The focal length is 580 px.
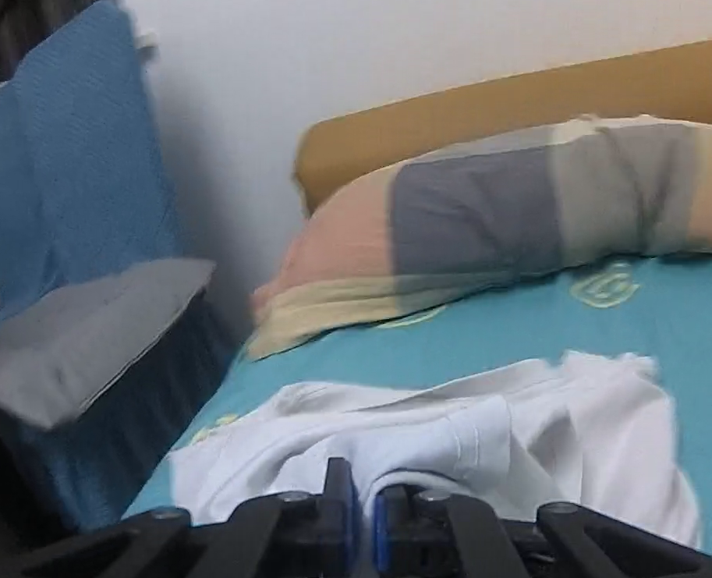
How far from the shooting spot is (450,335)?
479 millimetres

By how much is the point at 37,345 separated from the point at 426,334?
536 mm

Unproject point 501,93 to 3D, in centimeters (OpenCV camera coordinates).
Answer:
(21.2, -29.0, 80.3)

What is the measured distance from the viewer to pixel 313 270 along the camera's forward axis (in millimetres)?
570

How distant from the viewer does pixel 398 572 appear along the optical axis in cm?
8.7

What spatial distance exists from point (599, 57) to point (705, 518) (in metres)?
0.784

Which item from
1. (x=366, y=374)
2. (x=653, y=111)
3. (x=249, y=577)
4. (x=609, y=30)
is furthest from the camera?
(x=609, y=30)

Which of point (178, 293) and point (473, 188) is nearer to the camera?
point (473, 188)

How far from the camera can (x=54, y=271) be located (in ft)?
3.609

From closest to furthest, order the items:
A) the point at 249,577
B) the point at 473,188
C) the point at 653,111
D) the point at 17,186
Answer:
the point at 249,577
the point at 473,188
the point at 653,111
the point at 17,186

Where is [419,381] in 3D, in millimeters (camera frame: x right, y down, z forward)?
(47, 68, 425)

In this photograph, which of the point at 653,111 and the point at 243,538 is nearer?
the point at 243,538

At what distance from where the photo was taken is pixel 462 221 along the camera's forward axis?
0.529 meters

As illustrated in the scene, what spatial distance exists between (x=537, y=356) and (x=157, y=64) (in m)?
0.964

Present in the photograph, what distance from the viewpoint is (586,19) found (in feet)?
2.616

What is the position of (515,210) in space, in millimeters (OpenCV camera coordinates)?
(146, -74, 519)

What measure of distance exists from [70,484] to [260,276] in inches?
22.61

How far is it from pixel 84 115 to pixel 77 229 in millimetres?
214

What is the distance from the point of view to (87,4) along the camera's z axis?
111.0 cm

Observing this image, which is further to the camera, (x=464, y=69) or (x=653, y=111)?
(x=464, y=69)

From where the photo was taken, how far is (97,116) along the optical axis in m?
0.901

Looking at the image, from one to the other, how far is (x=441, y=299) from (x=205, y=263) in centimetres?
48.0

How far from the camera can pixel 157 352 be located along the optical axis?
82.6cm
